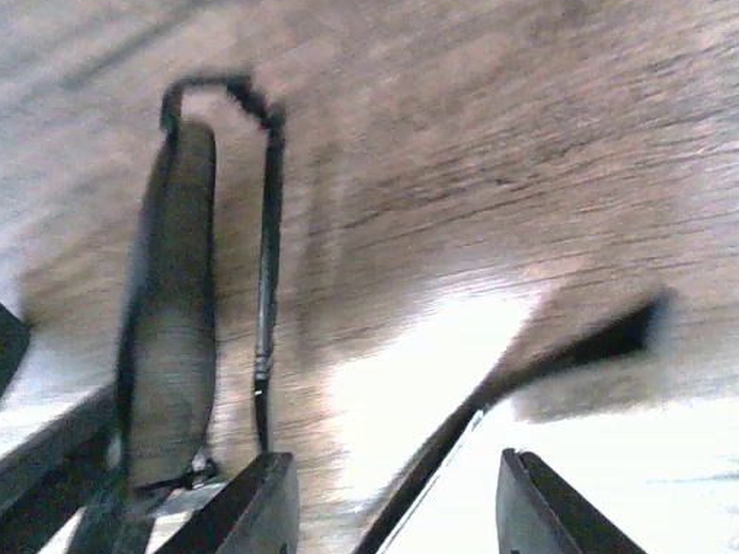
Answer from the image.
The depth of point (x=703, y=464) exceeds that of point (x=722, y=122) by 0.024 m.
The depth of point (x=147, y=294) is 0.087 m.
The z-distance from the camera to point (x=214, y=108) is 0.092 m.
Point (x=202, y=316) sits 0.094 m from the camera.
